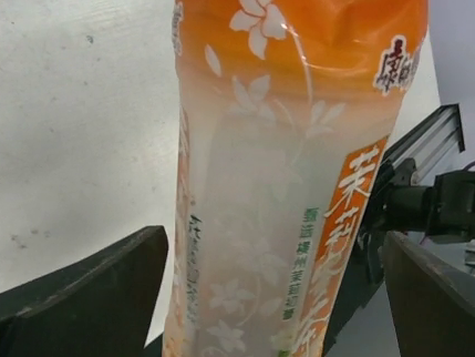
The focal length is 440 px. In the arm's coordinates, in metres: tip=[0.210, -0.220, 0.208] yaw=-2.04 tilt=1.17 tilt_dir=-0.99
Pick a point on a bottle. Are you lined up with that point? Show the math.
Bottle: at (300, 23)
Spot straight below the gripper: (50, 221)
Error right in the picture ≈ -0.041 m, ignoring height (the point only appears right of the landing spot because of the viewpoint)
Error up in the picture ≈ 0.049 m
Picture right, in the arm's axes = (cos(yaw), sin(yaw)) = (cos(-2.04), sin(-2.04)) = (-0.452, -0.892)
Picture up, in the arm's axes = (-sin(yaw), cos(yaw)) = (0.892, -0.452)
Move = error right · picture right + error up · picture up = -0.041 · (-0.452, -0.892) + 0.049 · (0.892, -0.452) = (0.062, 0.014) m
Target = tip + move = (0.210, -0.220) + (0.062, 0.014) = (0.272, -0.206) m
Distance to move = √(0.062² + 0.014²) = 0.064 m
Lined up (within 0.02 m)? 0.064 ≥ 0.02, so no
